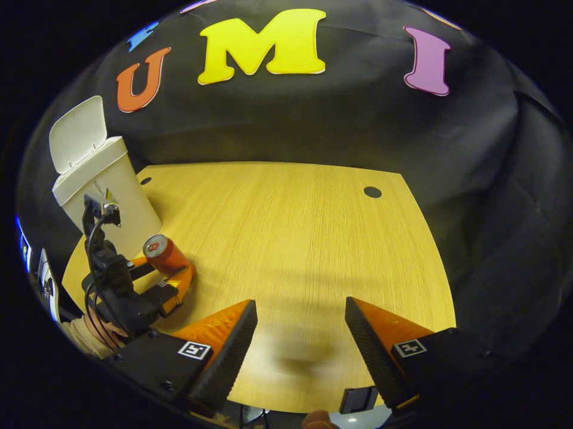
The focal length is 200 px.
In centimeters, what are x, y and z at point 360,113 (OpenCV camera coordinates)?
(18.1, -29.5, 39.4)

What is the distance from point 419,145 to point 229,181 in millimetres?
563

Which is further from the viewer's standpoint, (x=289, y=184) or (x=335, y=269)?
(x=289, y=184)

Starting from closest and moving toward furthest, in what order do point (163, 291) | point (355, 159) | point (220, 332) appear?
point (220, 332), point (163, 291), point (355, 159)

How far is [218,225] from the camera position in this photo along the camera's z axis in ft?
1.320

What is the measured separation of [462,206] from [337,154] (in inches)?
21.23

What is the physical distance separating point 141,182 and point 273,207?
0.564m

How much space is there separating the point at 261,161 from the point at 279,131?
136mm

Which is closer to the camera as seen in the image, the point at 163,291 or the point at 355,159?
the point at 163,291

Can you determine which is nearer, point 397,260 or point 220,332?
point 220,332

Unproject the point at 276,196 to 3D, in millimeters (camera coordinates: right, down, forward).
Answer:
(-25, -51, 466)

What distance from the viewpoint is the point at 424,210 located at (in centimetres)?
57.8

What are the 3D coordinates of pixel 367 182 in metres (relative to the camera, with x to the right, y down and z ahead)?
(0.227, -0.104, 0.493)

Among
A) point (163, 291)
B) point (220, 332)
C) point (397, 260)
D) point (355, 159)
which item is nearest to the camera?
point (220, 332)

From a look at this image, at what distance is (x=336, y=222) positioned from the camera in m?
0.396

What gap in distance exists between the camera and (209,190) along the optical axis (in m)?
0.497

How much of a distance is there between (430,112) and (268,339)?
2.229 ft

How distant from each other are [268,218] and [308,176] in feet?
0.652

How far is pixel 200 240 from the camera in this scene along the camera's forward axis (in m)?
0.373

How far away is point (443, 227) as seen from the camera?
569 mm

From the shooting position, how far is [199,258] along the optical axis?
339 millimetres

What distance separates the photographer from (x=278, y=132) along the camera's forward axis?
47.9cm

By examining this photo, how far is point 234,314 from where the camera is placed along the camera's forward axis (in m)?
0.120
